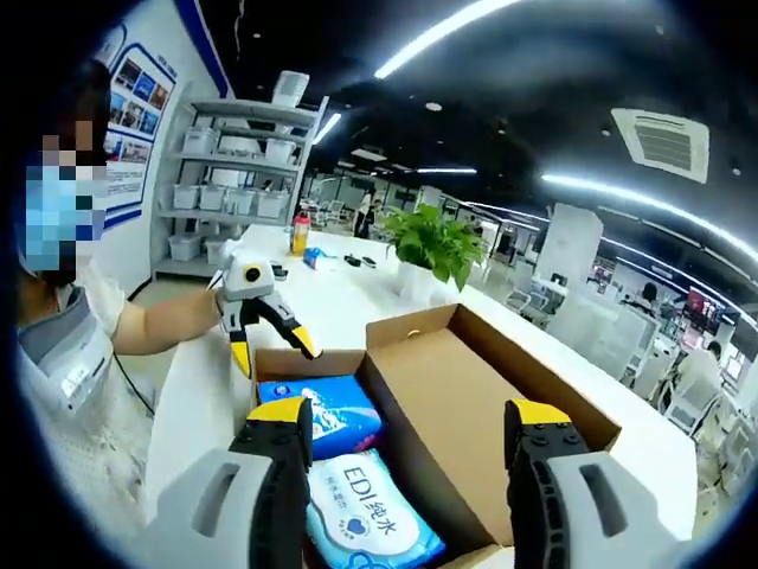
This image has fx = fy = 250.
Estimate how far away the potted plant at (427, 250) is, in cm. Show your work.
Real span ≈ 26.9 cm
Opposite edges: (398, 258), (478, 238)
Span in pixels = √((478 - 398)² + (258 - 238)²) = 82 px
Depth = focal length · real span / span in pixels = 250 · 26.9 / 82 = 82.0 cm
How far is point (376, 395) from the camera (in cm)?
29.5
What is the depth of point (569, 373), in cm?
62.2
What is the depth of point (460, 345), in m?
0.350
